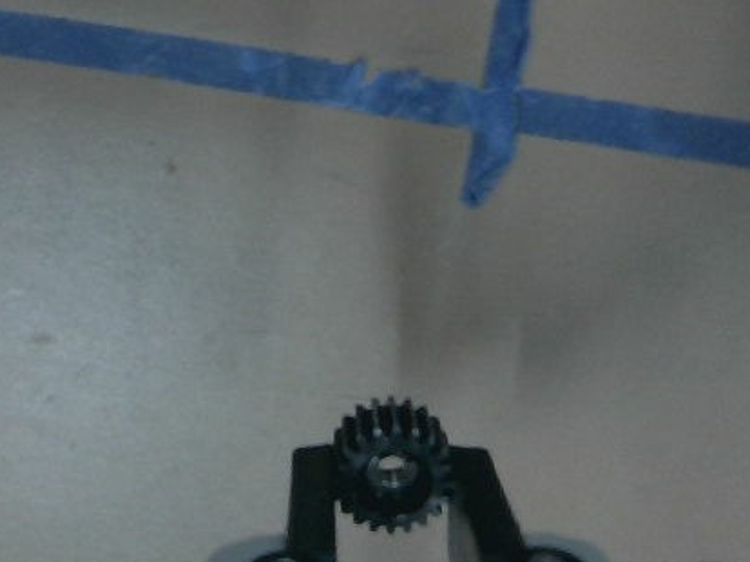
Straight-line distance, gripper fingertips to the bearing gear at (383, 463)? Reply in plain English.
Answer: From the end effector fingertips to the bearing gear at (383, 463) it is 0.3 inches.
